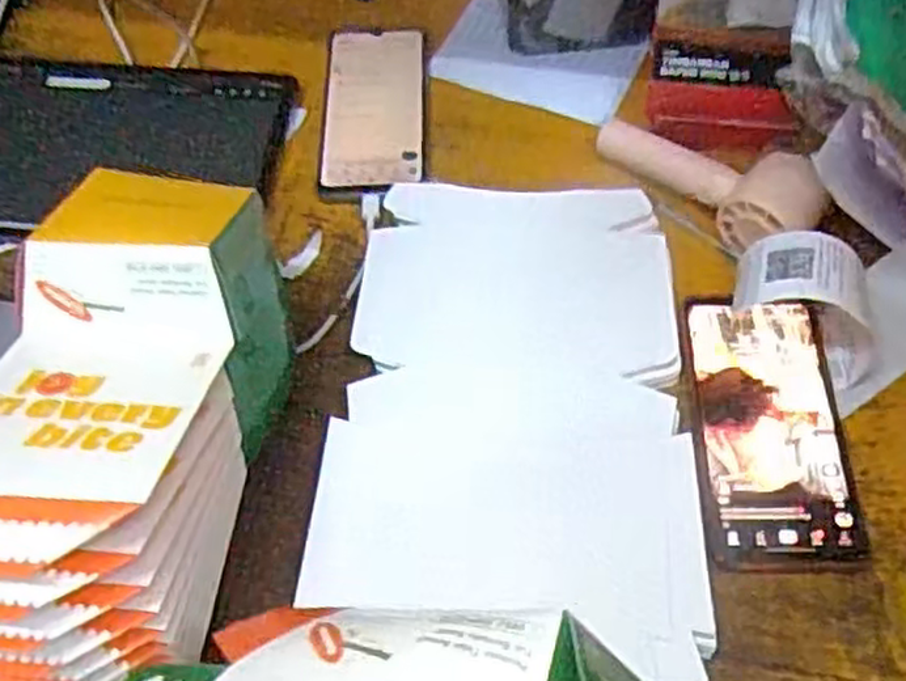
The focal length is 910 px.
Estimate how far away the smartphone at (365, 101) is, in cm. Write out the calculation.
Opposite edges: (371, 31), (371, 189)
Physical size across the view: about 11.3 cm
Size in the image = 189 - 31 = 158 px
Distance = focal length * physical size / size in the image = 910 * 11.3 / 158 = 65.1 cm
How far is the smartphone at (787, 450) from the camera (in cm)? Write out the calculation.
Opposite edges: (759, 304), (799, 570)
Physical size across the view: about 14.8 cm
Size in the image = sqrt((799 - 759)^2 + (570 - 304)^2) = 269 px
Distance = focal length * physical size / size in the image = 910 * 14.8 / 269 = 50.1 cm
